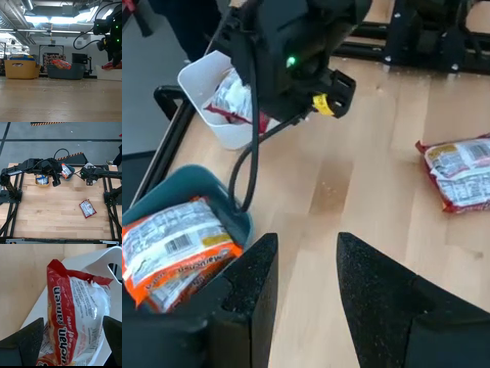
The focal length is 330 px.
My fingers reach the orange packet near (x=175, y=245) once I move 12.9 cm left, 14.3 cm down and 24.7 cm forward.
